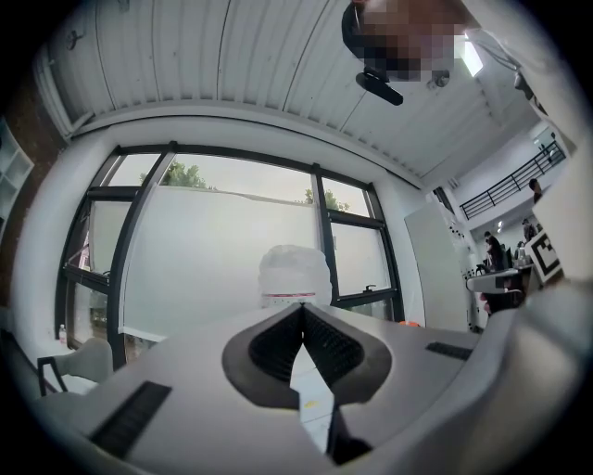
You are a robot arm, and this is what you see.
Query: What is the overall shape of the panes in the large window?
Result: Roughly rectangular, curved by the lens.
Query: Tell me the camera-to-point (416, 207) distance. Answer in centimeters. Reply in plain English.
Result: In camera coordinates, point (416, 207) has a depth of 164.5 centimetres.
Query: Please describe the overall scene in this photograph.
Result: The photograph is a wide-angle, fisheye view from a gripper, whose dark jaws are visible in the foreground. Beyond them are a whitish object, a large dark-framed window and a pale ceiling with long seams. A person with a blurred face leans in from the top, and other people are visible in the background on the right.
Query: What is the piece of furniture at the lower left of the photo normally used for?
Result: Sitting on.
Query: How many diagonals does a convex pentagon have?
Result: A convex pentagon has five diagonals.
